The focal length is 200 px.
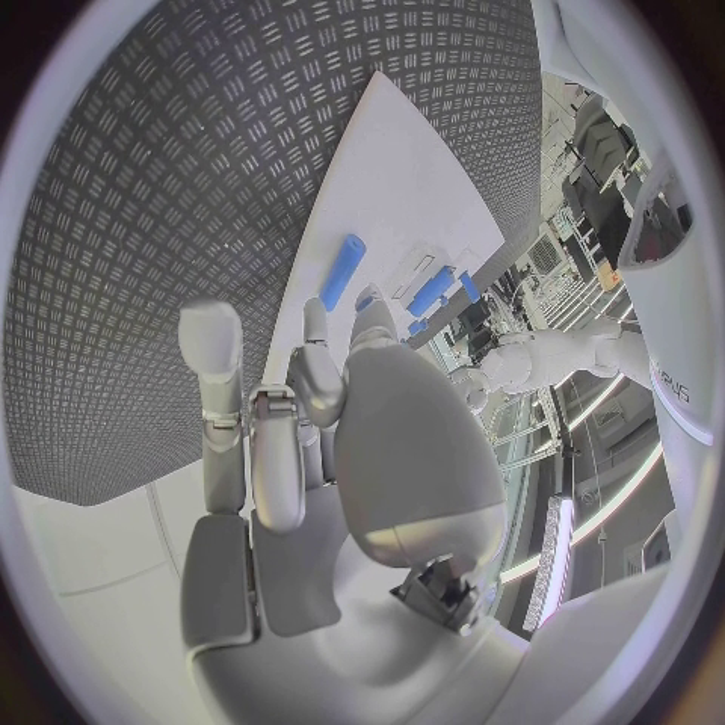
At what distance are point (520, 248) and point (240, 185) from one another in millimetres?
636

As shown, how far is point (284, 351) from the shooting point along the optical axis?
191 mm

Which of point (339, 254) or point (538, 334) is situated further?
point (538, 334)

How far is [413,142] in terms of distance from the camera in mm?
83

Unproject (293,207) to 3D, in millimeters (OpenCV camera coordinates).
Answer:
(-31, -62, 89)

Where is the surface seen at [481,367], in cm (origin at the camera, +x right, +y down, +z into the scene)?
(29.2, 1.2, 42.1)

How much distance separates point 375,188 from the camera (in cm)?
9.8

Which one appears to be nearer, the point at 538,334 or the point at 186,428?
the point at 186,428

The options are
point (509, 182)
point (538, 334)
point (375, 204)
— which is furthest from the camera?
point (538, 334)

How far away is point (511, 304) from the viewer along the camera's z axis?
2.191 feet

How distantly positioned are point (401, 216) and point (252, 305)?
0.374 feet

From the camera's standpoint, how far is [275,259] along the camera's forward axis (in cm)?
10.9

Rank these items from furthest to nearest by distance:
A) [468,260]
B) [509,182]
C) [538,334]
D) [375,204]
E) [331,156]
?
1. [538,334]
2. [468,260]
3. [509,182]
4. [375,204]
5. [331,156]

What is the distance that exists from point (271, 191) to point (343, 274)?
0.060 m

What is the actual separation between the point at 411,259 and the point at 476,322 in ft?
6.119

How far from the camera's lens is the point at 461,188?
0.423 feet

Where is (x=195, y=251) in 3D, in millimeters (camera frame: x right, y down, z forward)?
(-76, -42, 73)

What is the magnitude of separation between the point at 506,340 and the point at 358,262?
0.453m

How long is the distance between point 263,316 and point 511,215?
345mm

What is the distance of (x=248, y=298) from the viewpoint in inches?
4.72

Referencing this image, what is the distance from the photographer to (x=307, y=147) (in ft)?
0.221

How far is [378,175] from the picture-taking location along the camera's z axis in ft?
0.304

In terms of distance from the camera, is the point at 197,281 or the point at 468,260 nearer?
the point at 197,281
